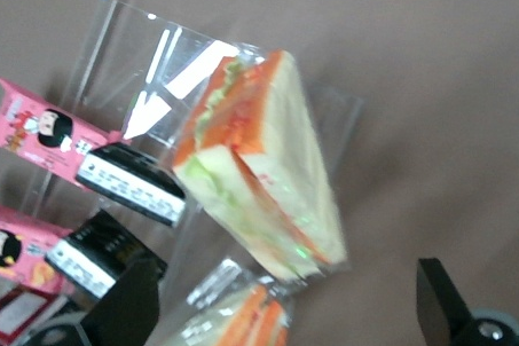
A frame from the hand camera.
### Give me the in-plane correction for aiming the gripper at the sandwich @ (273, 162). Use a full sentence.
Aligning the claw with the sandwich @ (273, 162) in the gripper's own frame takes 0.9 cm to the left and 2.9 cm up.

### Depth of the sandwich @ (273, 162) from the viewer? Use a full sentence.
The sandwich @ (273, 162) is at a depth of 18.3 cm.

